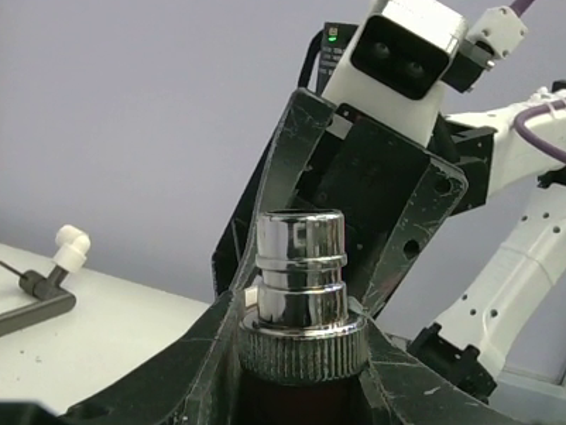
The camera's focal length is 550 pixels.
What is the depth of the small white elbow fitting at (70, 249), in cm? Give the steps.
Physical size ≈ 5.6 cm
Opposite edges: (64, 268), (77, 229)
Apparent size = sqrt((77 - 64)^2 + (268 - 229)^2) = 41 px
Depth = focal length * physical size / apparent size = 550 * 5.6 / 41 = 75.1 cm
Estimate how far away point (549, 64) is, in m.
0.725
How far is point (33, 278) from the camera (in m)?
0.742
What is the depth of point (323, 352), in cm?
10.8
